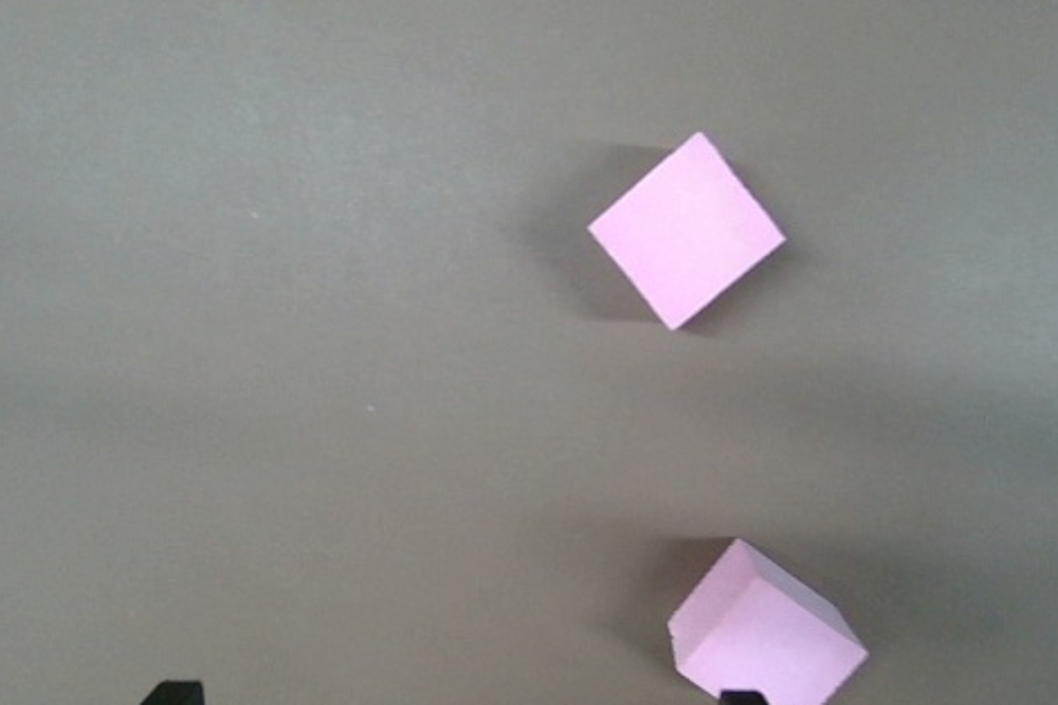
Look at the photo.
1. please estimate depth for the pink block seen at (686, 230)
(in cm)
37.3 centimetres
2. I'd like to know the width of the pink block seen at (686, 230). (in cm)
6.1 centimetres
